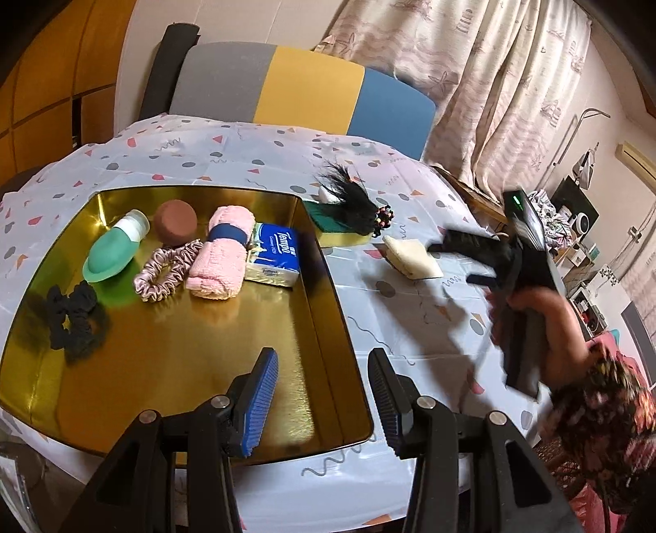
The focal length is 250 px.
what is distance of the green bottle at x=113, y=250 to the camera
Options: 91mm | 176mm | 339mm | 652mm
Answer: 176mm
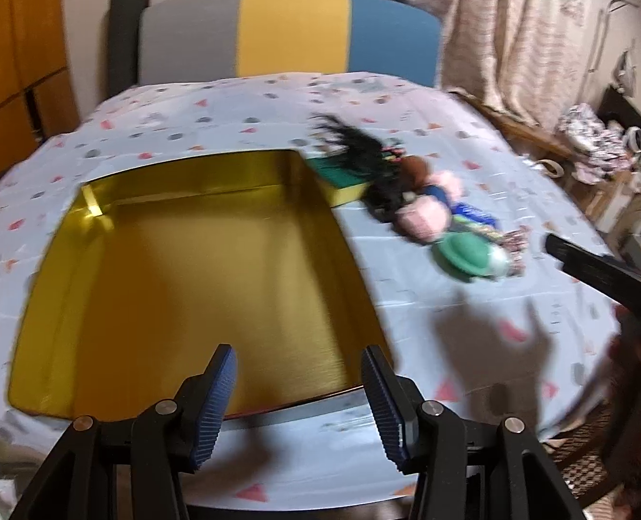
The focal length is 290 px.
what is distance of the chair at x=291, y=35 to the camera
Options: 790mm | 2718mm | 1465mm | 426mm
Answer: 790mm
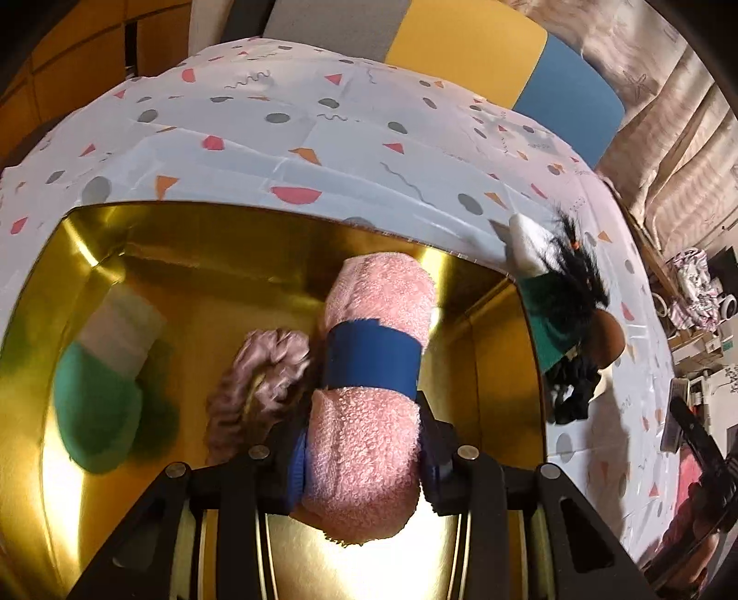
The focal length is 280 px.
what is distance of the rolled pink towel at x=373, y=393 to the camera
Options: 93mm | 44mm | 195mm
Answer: 93mm
